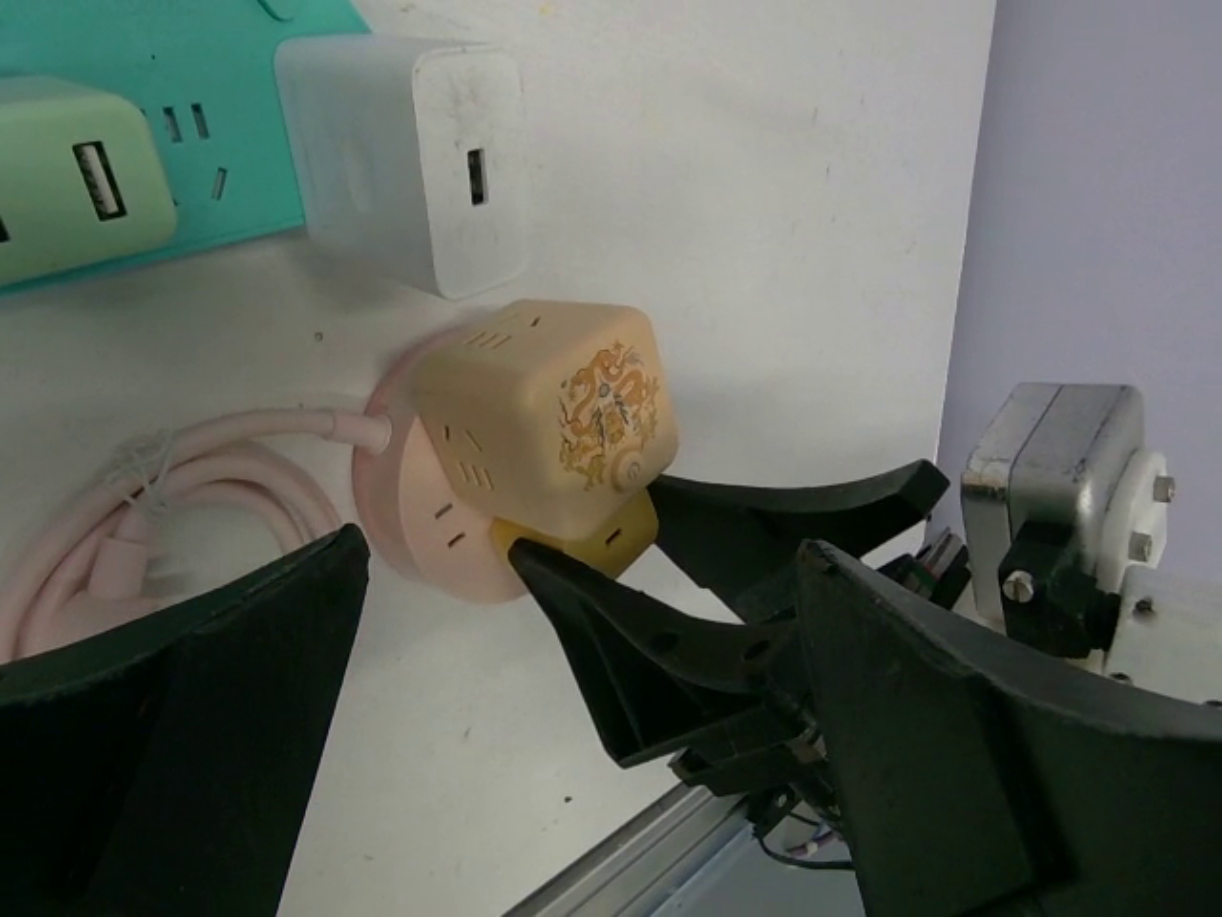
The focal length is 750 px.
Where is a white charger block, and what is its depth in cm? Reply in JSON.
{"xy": [405, 125], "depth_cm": 15.7}
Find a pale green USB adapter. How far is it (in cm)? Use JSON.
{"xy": [86, 199], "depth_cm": 12.4}
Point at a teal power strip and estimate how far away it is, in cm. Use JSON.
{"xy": [188, 58], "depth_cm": 16.7}
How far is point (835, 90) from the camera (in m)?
0.447
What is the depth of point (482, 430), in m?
0.220
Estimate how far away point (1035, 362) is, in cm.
71.2
